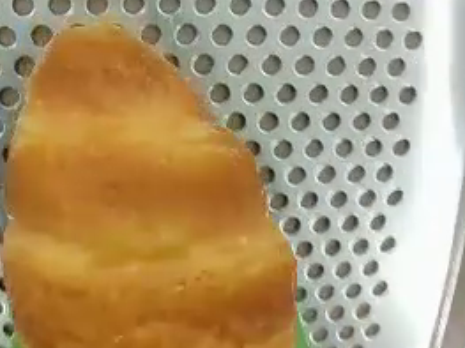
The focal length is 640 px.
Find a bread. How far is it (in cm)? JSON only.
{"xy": [149, 267], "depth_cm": 9.9}
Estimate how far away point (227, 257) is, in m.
0.102
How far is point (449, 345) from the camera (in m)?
0.173
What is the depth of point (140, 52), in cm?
11.1
